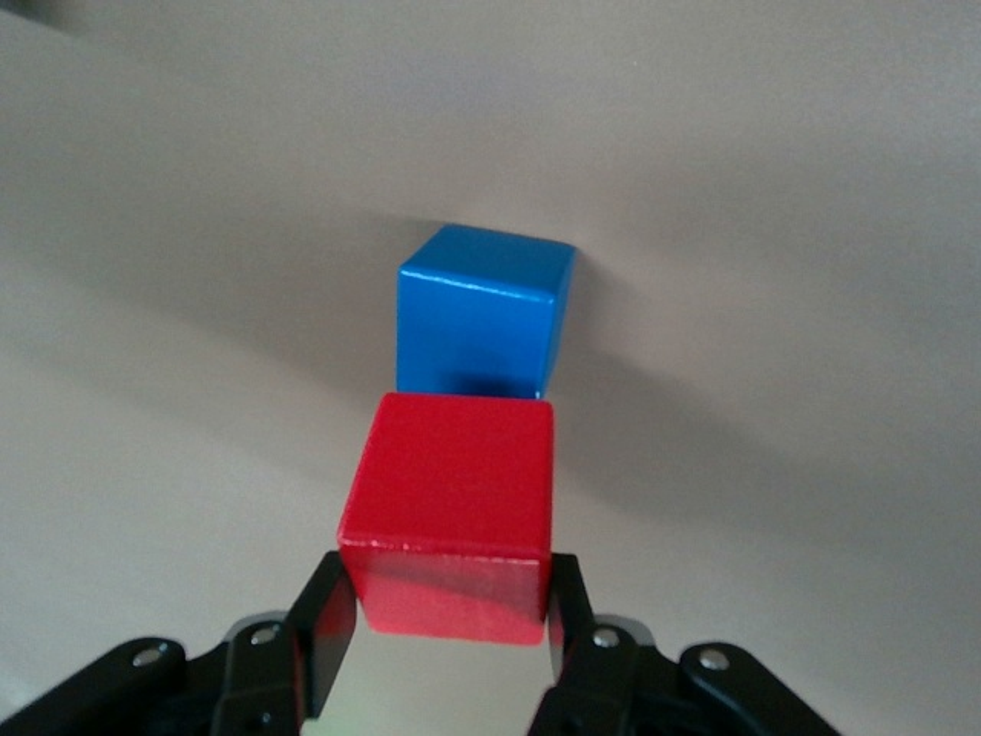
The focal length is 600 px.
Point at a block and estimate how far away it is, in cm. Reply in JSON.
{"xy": [445, 532], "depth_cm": 13.4}
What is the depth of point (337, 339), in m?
0.25
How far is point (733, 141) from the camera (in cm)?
18.1
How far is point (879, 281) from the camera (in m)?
0.19
